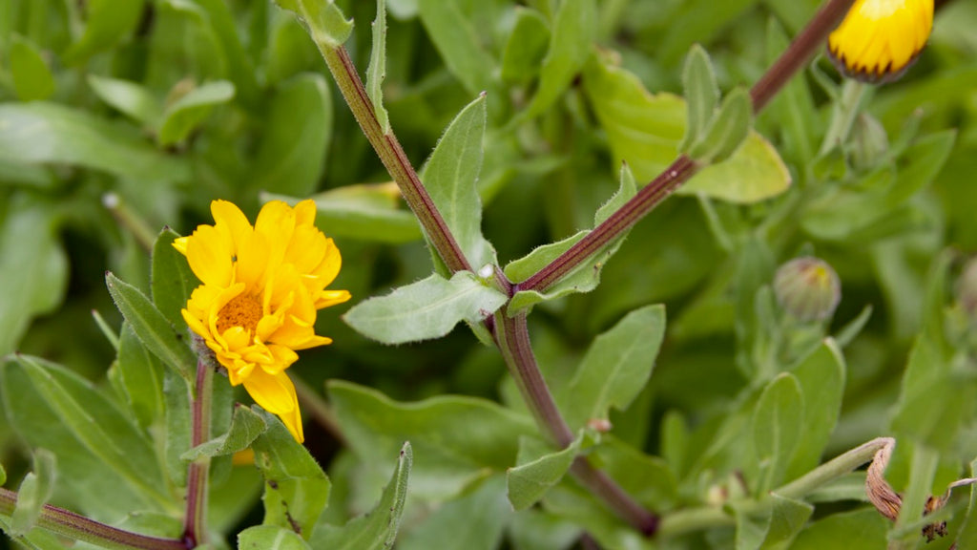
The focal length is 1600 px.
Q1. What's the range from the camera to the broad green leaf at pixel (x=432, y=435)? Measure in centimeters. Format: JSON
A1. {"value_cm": 43.4}

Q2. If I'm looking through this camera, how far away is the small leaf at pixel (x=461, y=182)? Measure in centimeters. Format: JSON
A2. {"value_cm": 35.1}

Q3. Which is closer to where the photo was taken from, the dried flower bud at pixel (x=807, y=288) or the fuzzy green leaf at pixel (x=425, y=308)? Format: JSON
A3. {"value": "fuzzy green leaf"}

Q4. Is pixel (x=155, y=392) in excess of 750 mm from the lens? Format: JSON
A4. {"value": false}

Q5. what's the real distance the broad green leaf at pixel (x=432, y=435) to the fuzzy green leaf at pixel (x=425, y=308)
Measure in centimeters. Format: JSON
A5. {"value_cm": 11.6}

